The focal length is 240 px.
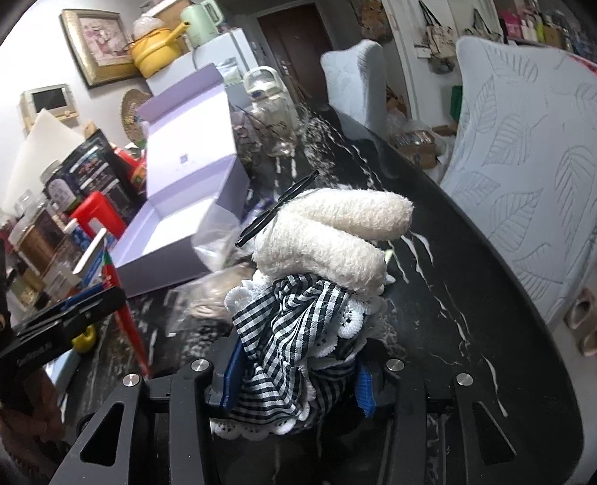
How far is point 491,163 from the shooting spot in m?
0.338

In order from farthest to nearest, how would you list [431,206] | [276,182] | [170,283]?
[276,182] → [170,283] → [431,206]

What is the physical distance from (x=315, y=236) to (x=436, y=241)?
0.173 metres

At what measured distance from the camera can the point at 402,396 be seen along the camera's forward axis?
58 mm

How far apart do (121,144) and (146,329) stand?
85.9 centimetres

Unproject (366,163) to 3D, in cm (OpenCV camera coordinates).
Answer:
(10.4, -12.1, 34.8)

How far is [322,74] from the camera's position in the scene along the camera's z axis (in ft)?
10.324

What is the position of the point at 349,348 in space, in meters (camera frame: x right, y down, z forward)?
(0.018, 0.038, 0.080)

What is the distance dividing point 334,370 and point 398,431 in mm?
40

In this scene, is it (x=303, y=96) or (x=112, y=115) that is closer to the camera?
(x=112, y=115)

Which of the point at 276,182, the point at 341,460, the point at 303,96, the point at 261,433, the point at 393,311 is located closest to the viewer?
the point at 261,433

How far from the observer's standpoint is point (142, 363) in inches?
5.91

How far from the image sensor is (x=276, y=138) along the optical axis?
0.460 meters

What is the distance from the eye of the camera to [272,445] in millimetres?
120

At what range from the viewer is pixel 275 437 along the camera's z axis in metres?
0.125

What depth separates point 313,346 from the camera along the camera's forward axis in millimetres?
75

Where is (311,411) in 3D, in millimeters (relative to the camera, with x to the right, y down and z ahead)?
(5, 67, 79)

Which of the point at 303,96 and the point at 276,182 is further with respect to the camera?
the point at 303,96

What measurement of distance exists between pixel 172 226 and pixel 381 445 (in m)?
0.456

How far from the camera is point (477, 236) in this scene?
188 millimetres

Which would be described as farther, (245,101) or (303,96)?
(303,96)

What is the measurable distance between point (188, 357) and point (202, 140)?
0.396 m

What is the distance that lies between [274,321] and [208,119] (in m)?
0.477
